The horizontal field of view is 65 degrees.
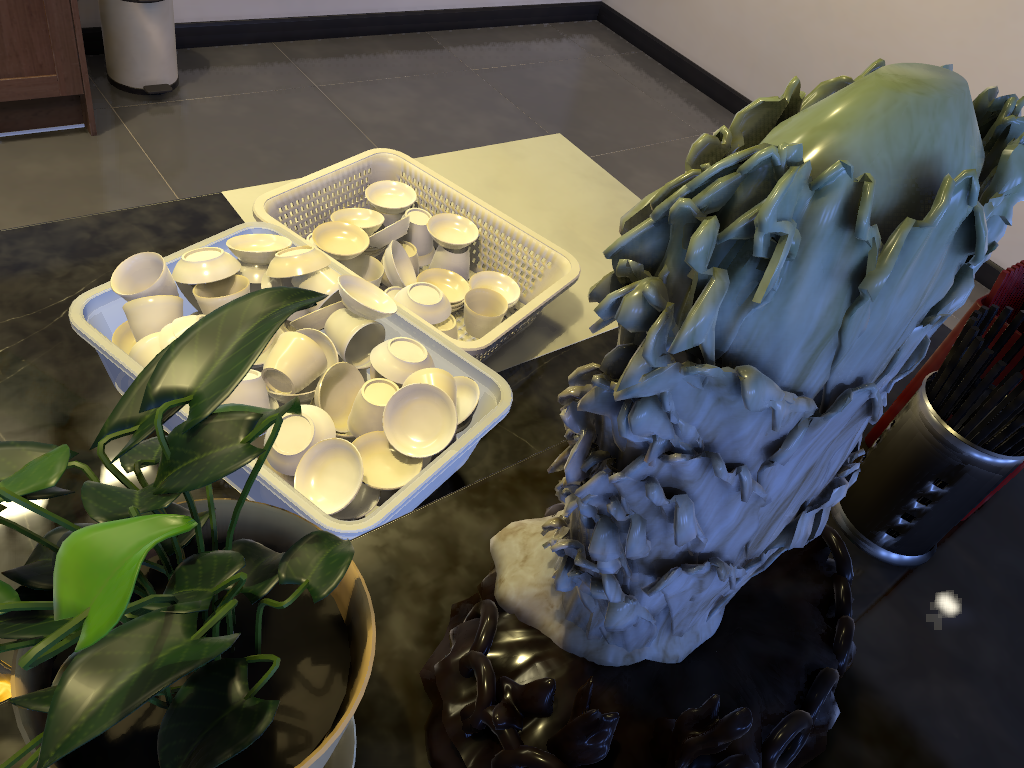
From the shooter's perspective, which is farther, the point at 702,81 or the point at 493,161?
the point at 702,81

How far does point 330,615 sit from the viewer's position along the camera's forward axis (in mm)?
467

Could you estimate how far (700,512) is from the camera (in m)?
0.411

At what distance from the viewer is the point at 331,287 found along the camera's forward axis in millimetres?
926

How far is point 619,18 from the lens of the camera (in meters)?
4.460

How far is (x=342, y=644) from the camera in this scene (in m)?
0.456

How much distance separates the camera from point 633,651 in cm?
55.7

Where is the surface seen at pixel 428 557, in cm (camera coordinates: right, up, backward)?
(-7.1, -14.7, -67.5)

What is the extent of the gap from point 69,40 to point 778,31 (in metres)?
2.993

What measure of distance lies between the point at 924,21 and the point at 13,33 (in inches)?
130.91

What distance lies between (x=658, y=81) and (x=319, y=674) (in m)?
4.198

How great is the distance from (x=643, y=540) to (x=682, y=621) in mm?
157

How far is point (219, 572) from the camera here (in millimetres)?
354

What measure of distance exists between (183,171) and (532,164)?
1.679 m

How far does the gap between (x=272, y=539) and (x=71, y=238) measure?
79.5 centimetres

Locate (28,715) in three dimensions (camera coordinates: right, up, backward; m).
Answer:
(-0.226, -0.155, -0.374)

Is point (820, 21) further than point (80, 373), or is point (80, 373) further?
point (820, 21)

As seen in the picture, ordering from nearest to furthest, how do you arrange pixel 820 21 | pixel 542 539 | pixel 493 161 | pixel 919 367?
pixel 542 539
pixel 919 367
pixel 493 161
pixel 820 21

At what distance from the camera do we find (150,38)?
9.299 feet

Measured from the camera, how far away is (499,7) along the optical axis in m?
4.119

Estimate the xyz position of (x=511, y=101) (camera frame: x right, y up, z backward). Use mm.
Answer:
(-2, 1278, -3616)

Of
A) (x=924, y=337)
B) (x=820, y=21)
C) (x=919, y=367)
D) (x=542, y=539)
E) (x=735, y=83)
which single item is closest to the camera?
(x=924, y=337)

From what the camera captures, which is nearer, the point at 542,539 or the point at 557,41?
the point at 542,539
